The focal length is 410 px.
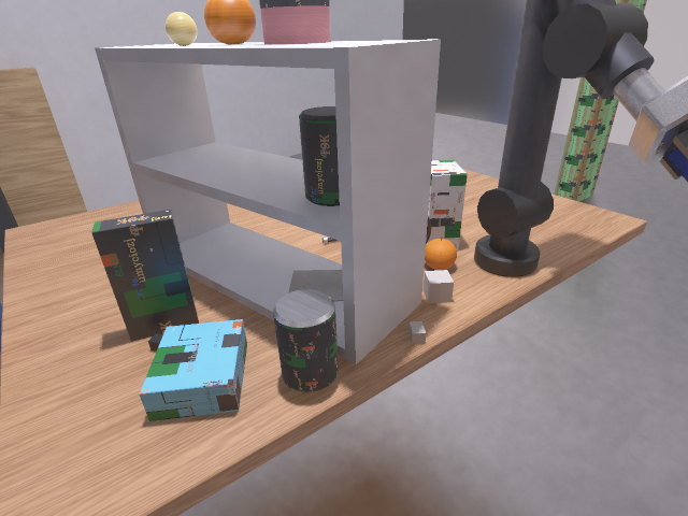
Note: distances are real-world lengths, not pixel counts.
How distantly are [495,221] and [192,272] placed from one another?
1.793 ft

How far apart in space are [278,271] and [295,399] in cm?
28.4

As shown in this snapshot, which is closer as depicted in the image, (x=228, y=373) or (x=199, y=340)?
(x=228, y=373)

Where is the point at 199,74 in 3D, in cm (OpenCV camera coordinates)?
(-27.4, -34.7, 78.0)

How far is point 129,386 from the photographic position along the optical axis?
531 mm

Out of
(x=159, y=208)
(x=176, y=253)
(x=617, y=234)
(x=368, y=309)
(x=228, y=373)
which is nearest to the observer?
(x=228, y=373)

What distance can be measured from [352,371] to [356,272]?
0.472 feet

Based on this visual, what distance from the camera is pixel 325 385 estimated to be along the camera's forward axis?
511mm

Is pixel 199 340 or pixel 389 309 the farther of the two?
pixel 389 309

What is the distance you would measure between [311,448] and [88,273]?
2.773 ft

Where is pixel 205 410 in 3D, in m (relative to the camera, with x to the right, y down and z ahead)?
(-0.162, 0.179, 0.483)

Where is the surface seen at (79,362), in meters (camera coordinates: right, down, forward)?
(-0.369, 0.146, 0.573)

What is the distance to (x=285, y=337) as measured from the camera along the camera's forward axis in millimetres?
473

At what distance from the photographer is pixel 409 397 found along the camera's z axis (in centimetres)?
145.0

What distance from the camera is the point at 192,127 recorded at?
2.625 ft

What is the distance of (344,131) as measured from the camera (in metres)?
0.41

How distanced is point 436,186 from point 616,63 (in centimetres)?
31.6

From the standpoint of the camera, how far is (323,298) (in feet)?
1.64

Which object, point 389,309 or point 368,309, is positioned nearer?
point 368,309

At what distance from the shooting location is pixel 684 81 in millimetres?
440

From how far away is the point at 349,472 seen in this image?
1211 millimetres

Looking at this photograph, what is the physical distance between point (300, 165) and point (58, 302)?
18.77 inches

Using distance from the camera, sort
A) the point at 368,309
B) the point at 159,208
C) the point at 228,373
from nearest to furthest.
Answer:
the point at 228,373, the point at 368,309, the point at 159,208
